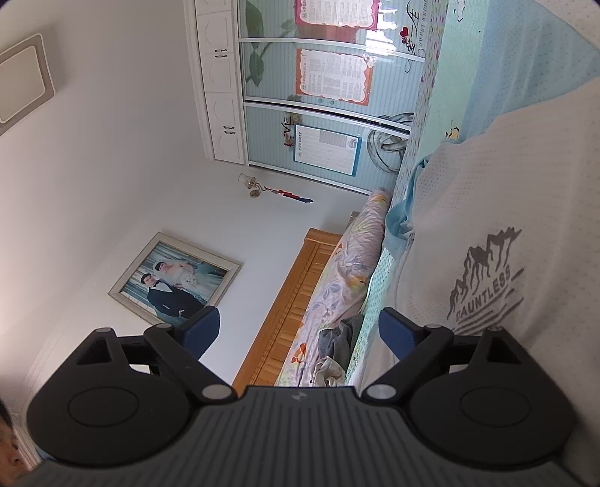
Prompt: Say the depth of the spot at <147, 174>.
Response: about 2.25 metres

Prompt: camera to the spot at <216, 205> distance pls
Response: about 2.47 metres

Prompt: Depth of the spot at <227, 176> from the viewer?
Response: about 2.74 metres

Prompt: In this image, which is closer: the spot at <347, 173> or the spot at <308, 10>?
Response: the spot at <308, 10>

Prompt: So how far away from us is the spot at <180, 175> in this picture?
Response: about 2.68 metres

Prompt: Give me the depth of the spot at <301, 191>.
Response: about 2.62 metres

